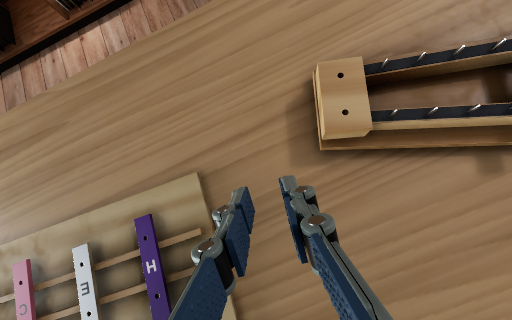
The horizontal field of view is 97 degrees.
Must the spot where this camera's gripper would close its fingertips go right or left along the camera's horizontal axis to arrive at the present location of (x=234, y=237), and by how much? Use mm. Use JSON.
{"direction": "left", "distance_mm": 19}

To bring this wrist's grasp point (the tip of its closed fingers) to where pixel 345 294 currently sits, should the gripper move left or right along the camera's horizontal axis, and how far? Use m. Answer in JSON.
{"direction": "right", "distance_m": 0.018}

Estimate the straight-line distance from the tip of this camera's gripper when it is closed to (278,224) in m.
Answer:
0.120

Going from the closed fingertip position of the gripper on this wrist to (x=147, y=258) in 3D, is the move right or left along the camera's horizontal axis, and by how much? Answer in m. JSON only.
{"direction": "left", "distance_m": 0.137}

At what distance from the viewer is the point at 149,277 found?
0.869ft

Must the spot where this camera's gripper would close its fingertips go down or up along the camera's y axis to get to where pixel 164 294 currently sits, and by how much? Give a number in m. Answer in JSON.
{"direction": "down", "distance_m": 0.119}

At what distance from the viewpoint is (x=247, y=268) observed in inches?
10.72

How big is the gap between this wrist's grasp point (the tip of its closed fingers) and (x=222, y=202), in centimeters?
13.8

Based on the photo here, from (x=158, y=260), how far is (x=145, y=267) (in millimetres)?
18

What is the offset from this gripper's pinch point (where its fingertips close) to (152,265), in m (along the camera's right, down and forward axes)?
(-0.130, 0.090, 0.100)

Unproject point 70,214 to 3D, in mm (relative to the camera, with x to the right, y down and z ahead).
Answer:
(-269, 79, 327)

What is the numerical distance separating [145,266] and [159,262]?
18mm

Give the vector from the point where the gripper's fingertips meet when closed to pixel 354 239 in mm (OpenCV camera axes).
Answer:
(105, 57, 92)

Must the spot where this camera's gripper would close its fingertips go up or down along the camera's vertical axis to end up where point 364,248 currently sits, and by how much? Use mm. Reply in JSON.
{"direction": "down", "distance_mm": 66}

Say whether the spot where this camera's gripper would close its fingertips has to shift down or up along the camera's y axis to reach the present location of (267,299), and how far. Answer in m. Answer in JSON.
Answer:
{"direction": "down", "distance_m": 0.128}

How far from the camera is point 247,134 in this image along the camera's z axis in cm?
30.6

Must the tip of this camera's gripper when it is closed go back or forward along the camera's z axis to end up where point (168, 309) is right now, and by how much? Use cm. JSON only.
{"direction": "forward", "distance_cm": 8.7}

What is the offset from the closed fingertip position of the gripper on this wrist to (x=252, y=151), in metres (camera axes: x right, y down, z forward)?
(-0.013, -0.045, 0.133)

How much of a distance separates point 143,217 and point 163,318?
0.379 feet

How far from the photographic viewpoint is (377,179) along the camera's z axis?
0.877 feet
